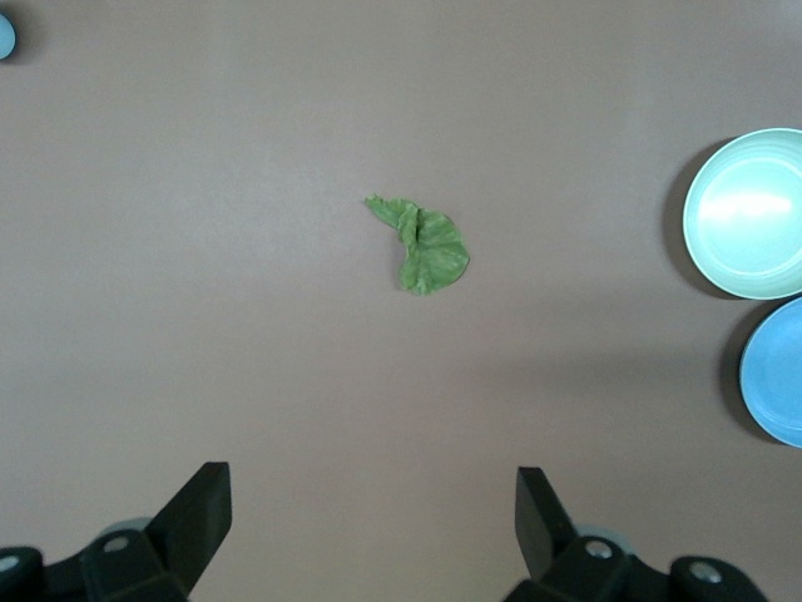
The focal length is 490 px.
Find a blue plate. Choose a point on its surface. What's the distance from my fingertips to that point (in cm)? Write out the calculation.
Where the fingertips would meet: at (374, 490), depth ≈ 16.4 cm
Blue plate: at (772, 354), depth ≈ 59.6 cm
Forward = object depth - fingertip depth = 59.6 - 16.4 = 43.2 cm
Right of the fingertips ≈ 46.6 cm
Down from the fingertips ≈ -0.3 cm
Distance = sqrt(forward^2 + right^2 + down^2) = sqrt(43.2^2 + 46.6^2 + (-0.3)^2) = 63.5 cm
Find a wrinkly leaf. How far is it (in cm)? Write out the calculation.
Location: (435, 262)
Edge pixels: (405, 200), (442, 287)
Span in pixels = sqrt((442 - 405)^2 + (287 - 200)^2) = 95 px
True span ≈ 11.9 cm
Distance = focal length * true span / span in pixels = 490 * 11.9 / 95 = 61.4 cm
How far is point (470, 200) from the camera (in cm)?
61.0
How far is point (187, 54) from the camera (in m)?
0.609
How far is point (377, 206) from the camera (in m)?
0.612
